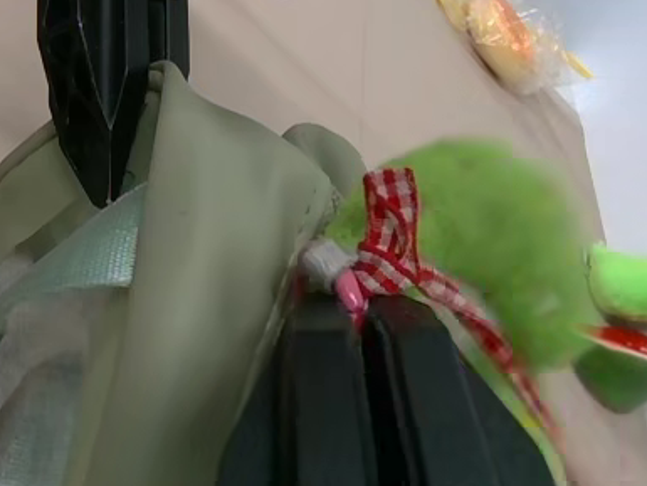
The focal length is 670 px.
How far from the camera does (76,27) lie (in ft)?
0.451

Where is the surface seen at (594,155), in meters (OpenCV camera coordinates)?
(0.325, -0.105, 0.812)

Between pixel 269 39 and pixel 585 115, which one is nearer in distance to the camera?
pixel 269 39

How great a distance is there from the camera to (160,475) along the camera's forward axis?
0.083 meters

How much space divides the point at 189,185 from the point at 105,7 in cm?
6.2

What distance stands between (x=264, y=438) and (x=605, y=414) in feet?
1.898

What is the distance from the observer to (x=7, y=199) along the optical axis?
16.7 cm

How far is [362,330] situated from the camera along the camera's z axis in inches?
3.55

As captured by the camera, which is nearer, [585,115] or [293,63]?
[293,63]

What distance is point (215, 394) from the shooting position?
0.093 m

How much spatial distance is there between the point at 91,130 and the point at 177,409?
78mm

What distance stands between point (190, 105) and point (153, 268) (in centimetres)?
3.6

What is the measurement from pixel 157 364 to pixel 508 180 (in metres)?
0.068

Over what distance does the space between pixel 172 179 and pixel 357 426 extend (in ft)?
0.175

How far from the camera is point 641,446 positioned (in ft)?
1.948

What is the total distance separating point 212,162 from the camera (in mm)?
109

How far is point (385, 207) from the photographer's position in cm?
11.2

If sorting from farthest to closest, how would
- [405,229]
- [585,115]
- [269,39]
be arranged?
[585,115]
[269,39]
[405,229]

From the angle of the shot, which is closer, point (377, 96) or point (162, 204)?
point (162, 204)

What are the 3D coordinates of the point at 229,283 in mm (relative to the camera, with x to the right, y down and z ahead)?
(-14, 6, 101)

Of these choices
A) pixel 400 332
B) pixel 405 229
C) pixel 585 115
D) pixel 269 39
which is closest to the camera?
pixel 400 332

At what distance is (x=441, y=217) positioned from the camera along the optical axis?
115mm

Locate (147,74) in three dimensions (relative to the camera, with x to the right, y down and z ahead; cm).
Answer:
(-4.0, -3.8, 14.7)
